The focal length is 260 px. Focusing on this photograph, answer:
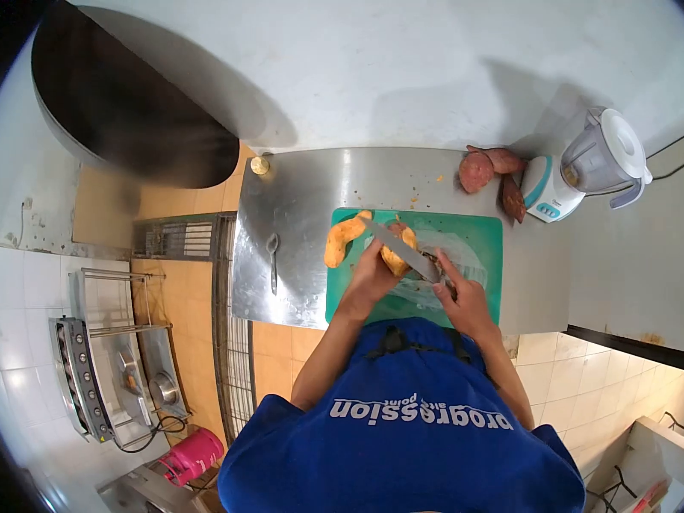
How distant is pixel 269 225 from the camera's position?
0.740m

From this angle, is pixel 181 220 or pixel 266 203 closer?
pixel 266 203

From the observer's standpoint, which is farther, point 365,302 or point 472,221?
point 472,221

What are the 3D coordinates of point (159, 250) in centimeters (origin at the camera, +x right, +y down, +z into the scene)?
(-177.3, -6.5, 208.2)

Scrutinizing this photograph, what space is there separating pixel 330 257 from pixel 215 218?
1438 millimetres

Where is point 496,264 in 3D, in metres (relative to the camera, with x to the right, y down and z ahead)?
(0.389, 0.020, 0.580)

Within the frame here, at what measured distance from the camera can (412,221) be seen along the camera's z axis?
2.088 feet

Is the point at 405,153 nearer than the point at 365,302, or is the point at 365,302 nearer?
the point at 365,302

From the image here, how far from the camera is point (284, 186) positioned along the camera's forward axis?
29.18 inches

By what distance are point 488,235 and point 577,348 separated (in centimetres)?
154.2

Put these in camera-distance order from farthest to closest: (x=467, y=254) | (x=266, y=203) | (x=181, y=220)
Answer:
(x=181, y=220) → (x=266, y=203) → (x=467, y=254)

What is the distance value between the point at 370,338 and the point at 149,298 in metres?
2.002

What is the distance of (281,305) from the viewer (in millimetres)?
713

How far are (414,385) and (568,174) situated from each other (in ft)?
1.863

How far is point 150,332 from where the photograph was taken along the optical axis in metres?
1.655

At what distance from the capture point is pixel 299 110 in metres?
0.528

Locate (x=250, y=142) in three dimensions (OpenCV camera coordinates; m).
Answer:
(-0.273, -0.331, 0.687)

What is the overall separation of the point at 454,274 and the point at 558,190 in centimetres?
35.7

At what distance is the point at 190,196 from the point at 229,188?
1.361 ft

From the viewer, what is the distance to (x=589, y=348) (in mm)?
1163

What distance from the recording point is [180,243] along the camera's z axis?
1.999 m

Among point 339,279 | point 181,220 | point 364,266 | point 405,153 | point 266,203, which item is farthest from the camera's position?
point 181,220

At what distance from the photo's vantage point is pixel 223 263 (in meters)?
1.697
